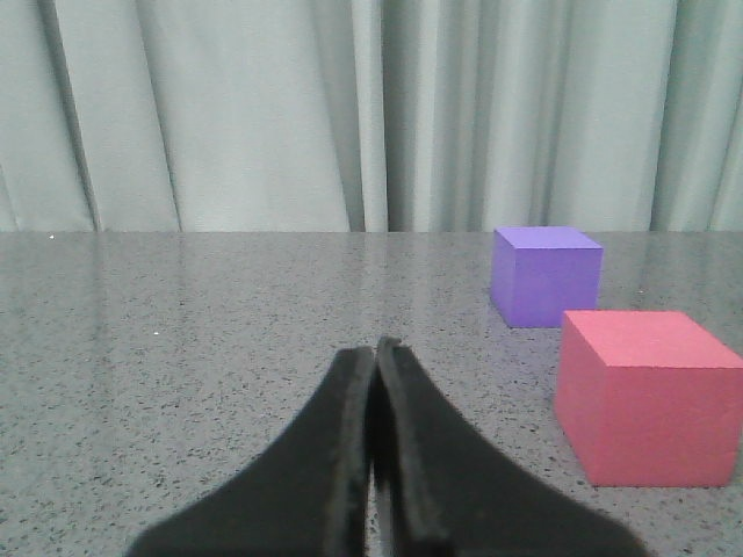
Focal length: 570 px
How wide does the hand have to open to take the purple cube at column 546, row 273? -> 8.0 cm.
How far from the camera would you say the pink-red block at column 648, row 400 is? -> 24.0 cm.
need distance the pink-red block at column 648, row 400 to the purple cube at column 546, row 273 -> 16.6 cm.
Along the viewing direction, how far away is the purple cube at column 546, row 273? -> 39.9 cm.
